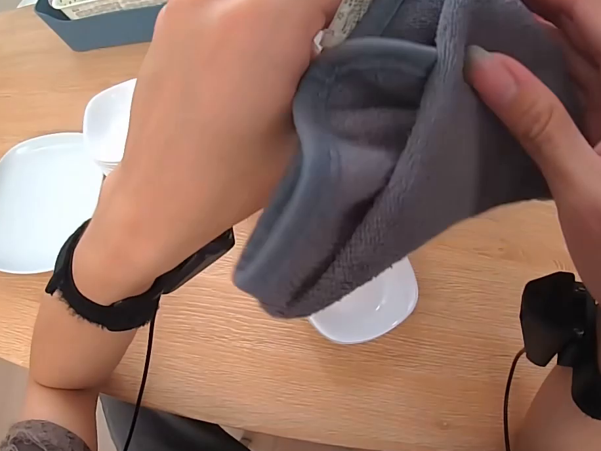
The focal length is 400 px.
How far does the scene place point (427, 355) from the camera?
13.64 inches

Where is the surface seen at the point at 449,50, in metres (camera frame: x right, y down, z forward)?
(0.046, -0.053, 0.107)

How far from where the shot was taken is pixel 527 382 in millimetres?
322

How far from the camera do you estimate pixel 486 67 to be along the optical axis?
0.383ft

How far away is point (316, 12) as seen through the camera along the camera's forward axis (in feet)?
0.343

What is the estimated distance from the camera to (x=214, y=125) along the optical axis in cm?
11.5

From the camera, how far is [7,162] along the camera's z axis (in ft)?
1.285

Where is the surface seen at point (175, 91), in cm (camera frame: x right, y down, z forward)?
(-3.7, -4.1, 11.4)

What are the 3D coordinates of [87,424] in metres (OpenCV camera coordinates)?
(-0.163, 0.155, 0.254)

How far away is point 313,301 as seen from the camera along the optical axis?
0.119 metres

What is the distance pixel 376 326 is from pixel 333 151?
0.247 metres

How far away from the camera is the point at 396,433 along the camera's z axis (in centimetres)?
31.6

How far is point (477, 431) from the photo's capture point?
31.7 centimetres
